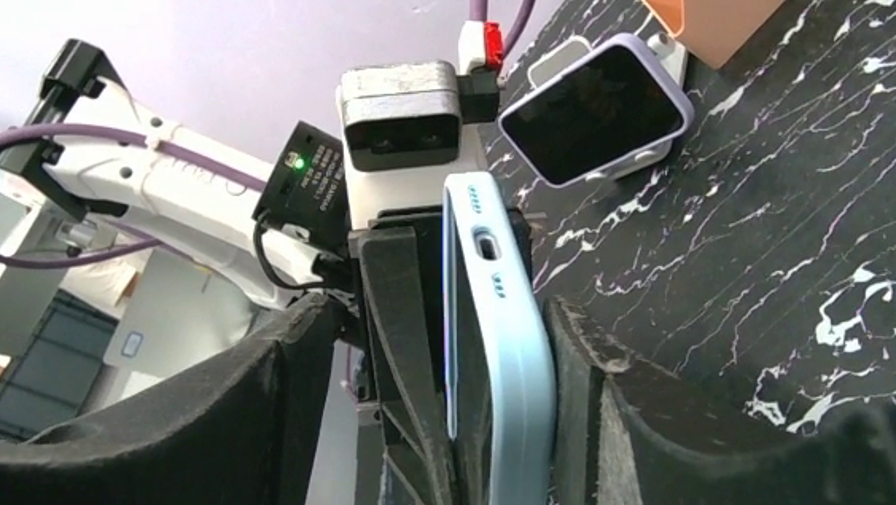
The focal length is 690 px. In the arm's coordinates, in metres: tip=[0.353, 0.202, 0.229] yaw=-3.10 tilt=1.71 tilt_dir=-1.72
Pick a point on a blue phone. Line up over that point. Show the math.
Blue phone: at (500, 359)
Spot straight below the gripper: (472, 325)
Offset right in the image: about 0.017 m
Offset up in the image: about -0.027 m
Image right, in the arm's axes = (cos(yaw), sin(yaw)) = (cos(-3.10), sin(-3.10)) = (-0.999, -0.042)
Image up, in the arm's axes = (-sin(yaw), cos(yaw)) = (0.042, -0.999)
Move = offset right * image right + offset up * image up = 0.017 * (-0.999, -0.042) + (-0.027) * (0.042, -0.999) = (-0.018, 0.026) m
Goal = tip + move = (0.353, 0.202) + (-0.018, 0.026) = (0.335, 0.228) m
Distance to move = sqrt((-0.018)^2 + 0.026^2) = 0.032 m
Lined up already (within 0.02 m)? 0.032 >= 0.02, so no
